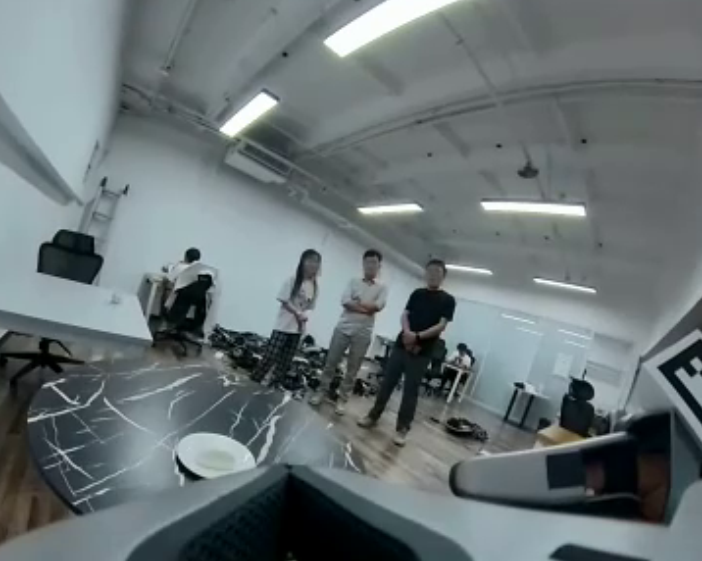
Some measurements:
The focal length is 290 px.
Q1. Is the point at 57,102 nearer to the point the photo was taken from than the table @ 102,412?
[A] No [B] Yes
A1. [A]

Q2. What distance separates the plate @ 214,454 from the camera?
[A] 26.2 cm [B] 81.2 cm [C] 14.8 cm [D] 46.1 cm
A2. [D]

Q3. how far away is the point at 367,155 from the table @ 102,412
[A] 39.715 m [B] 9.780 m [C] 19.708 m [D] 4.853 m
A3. [D]

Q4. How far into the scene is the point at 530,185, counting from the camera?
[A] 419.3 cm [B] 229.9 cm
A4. [A]

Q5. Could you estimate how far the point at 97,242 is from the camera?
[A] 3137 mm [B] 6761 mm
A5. [A]

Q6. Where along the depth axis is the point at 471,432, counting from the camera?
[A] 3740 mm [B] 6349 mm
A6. [A]

